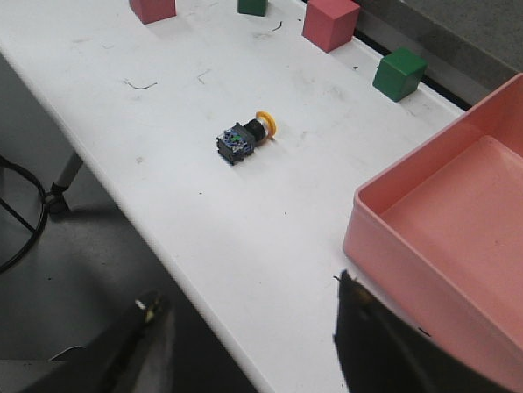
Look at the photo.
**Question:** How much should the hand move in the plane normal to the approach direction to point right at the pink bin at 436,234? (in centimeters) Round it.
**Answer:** 22 cm right, 14 cm down

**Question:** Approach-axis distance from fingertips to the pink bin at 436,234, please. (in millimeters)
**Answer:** 359 mm

